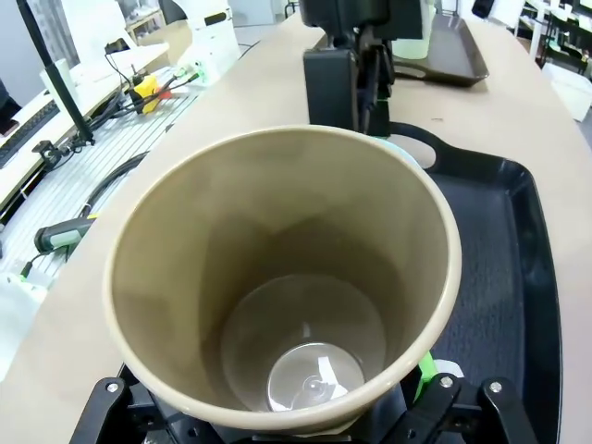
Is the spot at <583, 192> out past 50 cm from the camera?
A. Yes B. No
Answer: B
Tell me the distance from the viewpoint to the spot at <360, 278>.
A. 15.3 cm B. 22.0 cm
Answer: A
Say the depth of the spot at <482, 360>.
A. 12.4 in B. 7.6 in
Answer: B
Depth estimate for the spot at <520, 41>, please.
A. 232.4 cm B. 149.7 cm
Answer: A
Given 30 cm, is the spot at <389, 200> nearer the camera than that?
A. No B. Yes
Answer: B
